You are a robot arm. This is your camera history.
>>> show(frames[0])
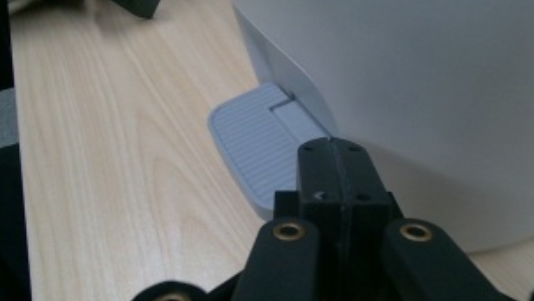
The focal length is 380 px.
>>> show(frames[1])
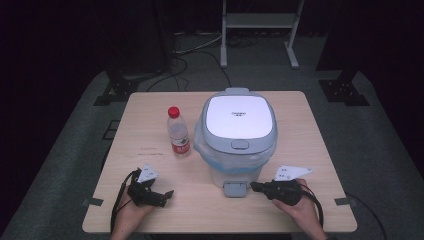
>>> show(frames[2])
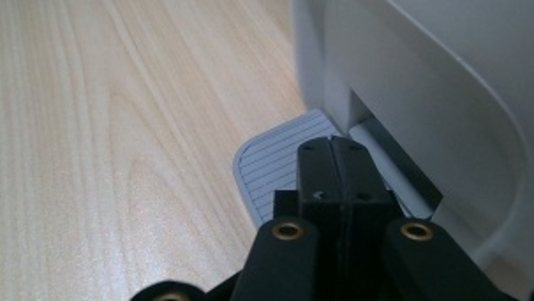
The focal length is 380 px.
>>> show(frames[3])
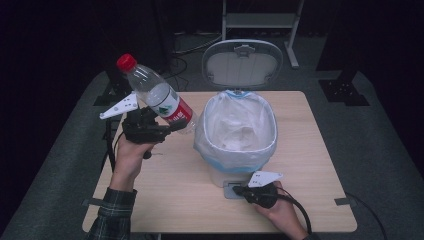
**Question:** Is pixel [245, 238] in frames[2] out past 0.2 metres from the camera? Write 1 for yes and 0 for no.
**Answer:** 0

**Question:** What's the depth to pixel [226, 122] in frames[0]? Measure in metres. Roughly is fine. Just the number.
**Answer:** 0.17

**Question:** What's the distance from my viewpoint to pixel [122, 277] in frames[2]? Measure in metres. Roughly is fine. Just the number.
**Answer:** 0.12

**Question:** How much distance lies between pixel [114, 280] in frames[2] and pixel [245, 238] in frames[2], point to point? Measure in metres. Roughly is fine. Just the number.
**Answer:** 0.04

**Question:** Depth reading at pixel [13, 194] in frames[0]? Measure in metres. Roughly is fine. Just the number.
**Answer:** 0.32

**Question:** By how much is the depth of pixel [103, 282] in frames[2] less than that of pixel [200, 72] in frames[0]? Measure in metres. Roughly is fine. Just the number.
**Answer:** 0.13

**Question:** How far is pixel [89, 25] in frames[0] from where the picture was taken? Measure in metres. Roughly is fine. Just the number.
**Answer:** 0.32

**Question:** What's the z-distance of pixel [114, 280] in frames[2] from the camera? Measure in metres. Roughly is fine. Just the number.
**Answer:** 0.12

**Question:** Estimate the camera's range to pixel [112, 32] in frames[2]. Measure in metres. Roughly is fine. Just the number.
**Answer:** 0.19

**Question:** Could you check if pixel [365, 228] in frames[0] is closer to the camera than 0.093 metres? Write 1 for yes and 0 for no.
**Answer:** 1

